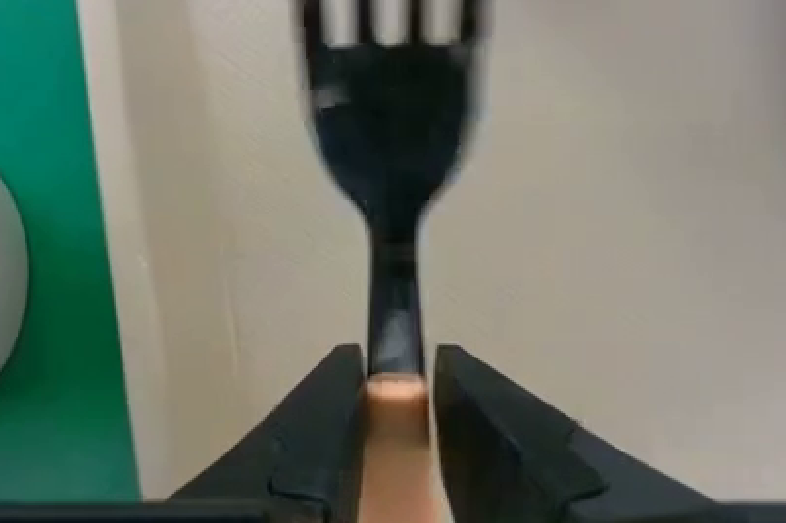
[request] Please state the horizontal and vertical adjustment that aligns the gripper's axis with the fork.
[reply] 0.3 cm to the left, 4.7 cm up
